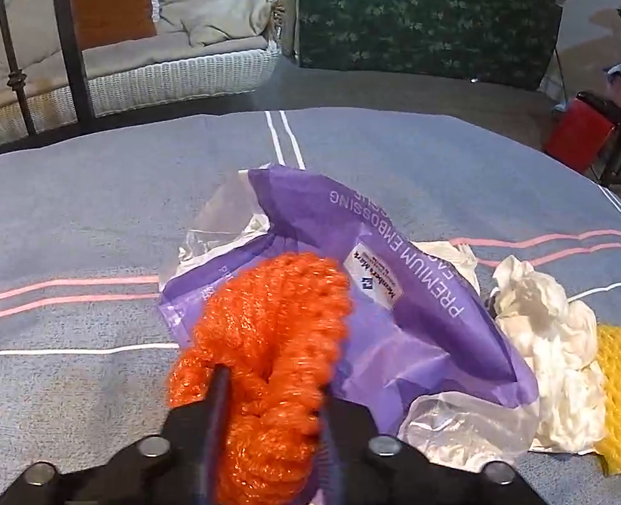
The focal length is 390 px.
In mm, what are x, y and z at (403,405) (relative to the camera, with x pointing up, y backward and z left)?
(-54, -128, -34)

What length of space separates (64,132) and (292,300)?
1271 mm

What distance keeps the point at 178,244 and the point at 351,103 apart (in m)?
1.615

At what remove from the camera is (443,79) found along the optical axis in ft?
6.966

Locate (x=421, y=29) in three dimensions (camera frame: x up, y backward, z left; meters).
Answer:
(1.313, -1.935, -0.680)

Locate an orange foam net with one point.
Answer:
[275,357]

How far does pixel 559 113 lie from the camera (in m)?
2.094

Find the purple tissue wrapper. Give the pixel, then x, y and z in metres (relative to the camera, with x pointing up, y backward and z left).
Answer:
(394,295), at (-0.016, -0.141, -0.031)

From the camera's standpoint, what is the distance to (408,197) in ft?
0.868

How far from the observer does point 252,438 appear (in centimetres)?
9.0

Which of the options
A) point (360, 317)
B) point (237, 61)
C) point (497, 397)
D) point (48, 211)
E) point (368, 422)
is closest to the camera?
point (368, 422)

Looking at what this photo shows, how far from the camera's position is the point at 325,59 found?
197.9cm

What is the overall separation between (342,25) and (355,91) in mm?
465

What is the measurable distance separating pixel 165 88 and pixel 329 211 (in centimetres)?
112.8

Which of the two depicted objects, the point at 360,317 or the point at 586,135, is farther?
the point at 586,135

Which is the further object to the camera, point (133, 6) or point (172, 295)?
point (133, 6)

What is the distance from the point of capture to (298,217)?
16.2cm

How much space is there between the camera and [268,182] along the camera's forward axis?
16.8 centimetres

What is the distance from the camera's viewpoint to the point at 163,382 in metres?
0.154

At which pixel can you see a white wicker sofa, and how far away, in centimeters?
(174, 79), 105.5 centimeters
